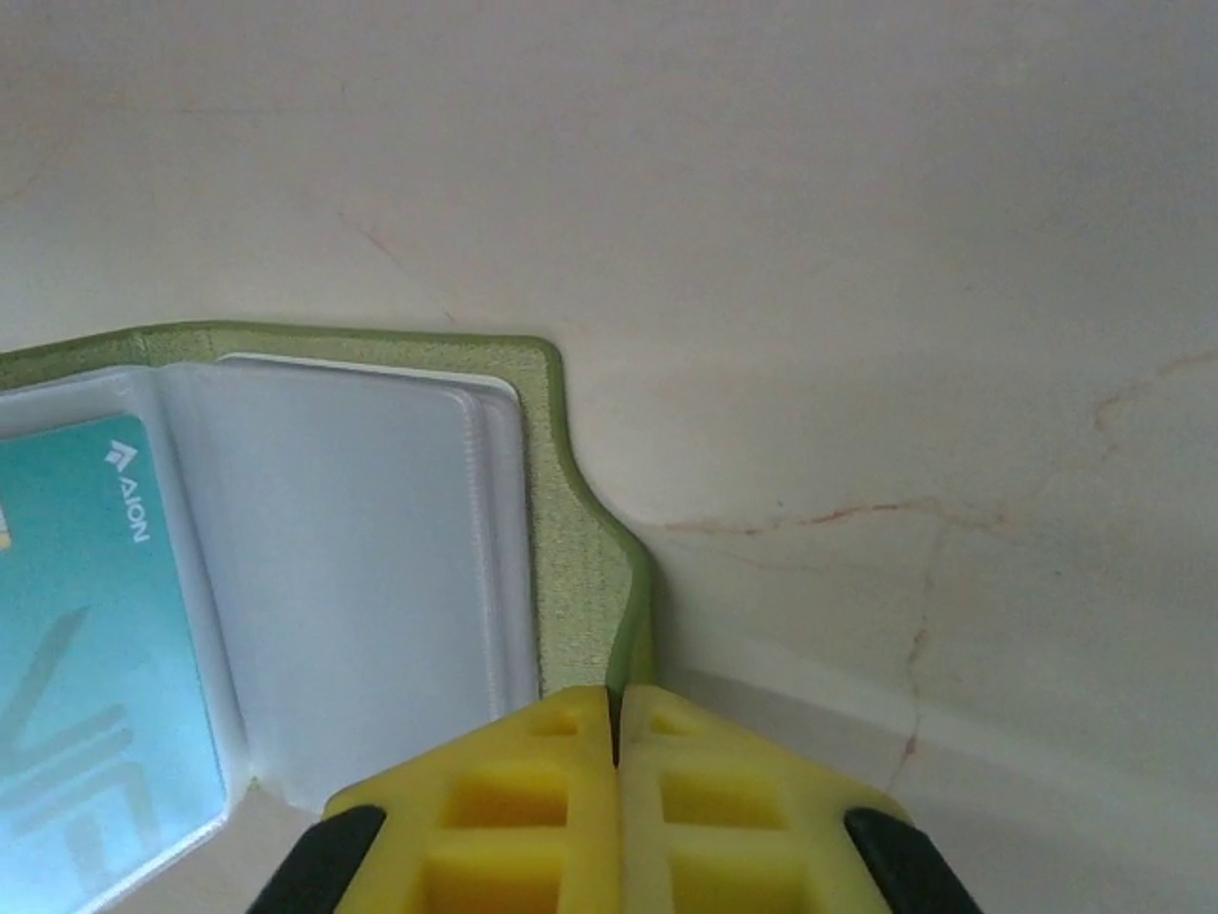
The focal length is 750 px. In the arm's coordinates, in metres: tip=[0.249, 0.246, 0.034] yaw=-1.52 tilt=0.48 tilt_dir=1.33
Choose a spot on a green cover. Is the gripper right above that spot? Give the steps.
Green cover: pixel (590, 566)
Spot straight below the gripper: (681, 639)
Offset right in the picture ≈ -0.014 m
Offset up in the picture ≈ 0.011 m
Picture right, in the arm's axes = (cos(yaw), sin(yaw)) = (cos(-1.52), sin(-1.52)) = (0.051, -0.999)
Picture up, in the arm's axes = (-sin(yaw), cos(yaw)) = (0.999, 0.051)
Move = offset right × picture right + offset up × picture up = -0.014 × (0.051, -0.999) + 0.011 × (0.999, 0.051) = (0.010, 0.015) m
New position = tip + move = (0.249, 0.246) + (0.010, 0.015) = (0.259, 0.261) m
Length of the move = √(0.010² + 0.015²) = 0.018 m
Lined up (within 0.02 m)? 0.018 < 0.02, so yes
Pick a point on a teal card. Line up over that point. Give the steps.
Teal card: pixel (111, 779)
Spot straight below the gripper: (681, 639)
Offset right in the picture ≈ -0.097 m
Offset up in the picture ≈ -0.039 m
Picture right, in the arm's axes = (cos(yaw), sin(yaw)) = (cos(-1.52), sin(-1.52)) = (0.051, -0.999)
Picture up, in the arm's axes = (-sin(yaw), cos(yaw)) = (0.999, 0.051)
Move = offset right × picture right + offset up × picture up = -0.097 × (0.051, -0.999) + (-0.039) × (0.999, 0.051) = (-0.044, 0.095) m
New position = tip + move = (0.249, 0.246) + (-0.044, 0.095) = (0.205, 0.341) m
Length of the move = √((-0.044)² + 0.095²) = 0.105 m
Lined up to begin with (within 0.02 m)? 0.105 ≥ 0.02, so no
